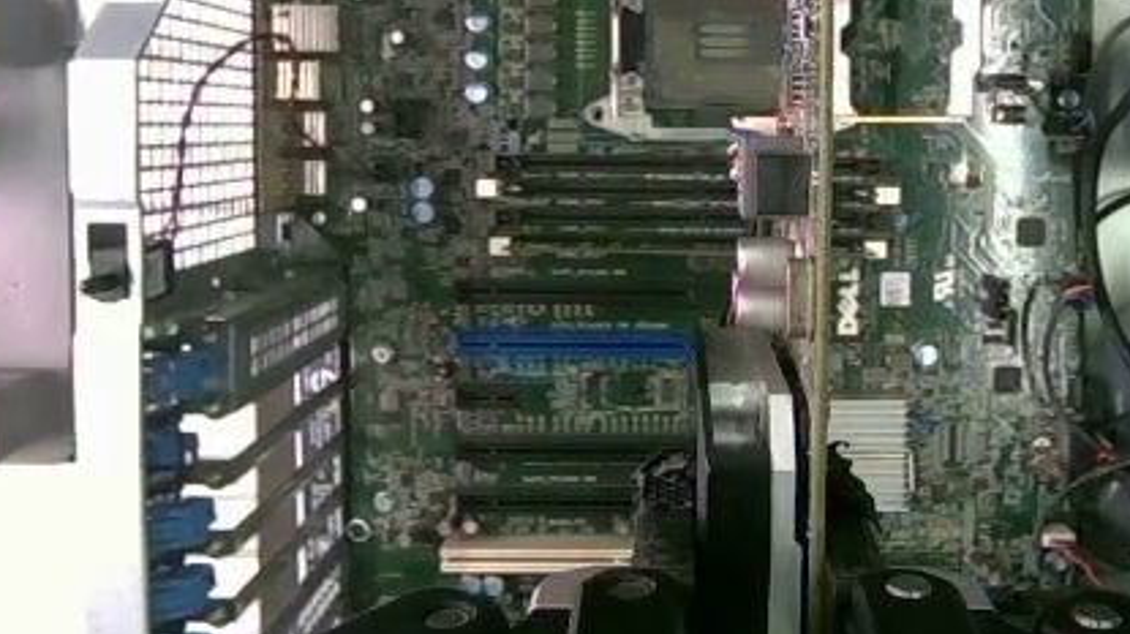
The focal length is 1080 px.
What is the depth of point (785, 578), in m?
0.13
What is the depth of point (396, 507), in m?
0.41
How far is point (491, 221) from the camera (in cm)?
40.5
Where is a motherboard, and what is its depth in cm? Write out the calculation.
Location: (545, 115)
Edge pixels: (305, 213), (1069, 171)
Apparent size = sqrt((1069 - 305)**2 + (213 - 171)**2) = 765 px
Physical size ~ 29.1 cm
Distance = focal length * physical size / apparent size = 1080 * 29.1 / 765 = 41.1 cm
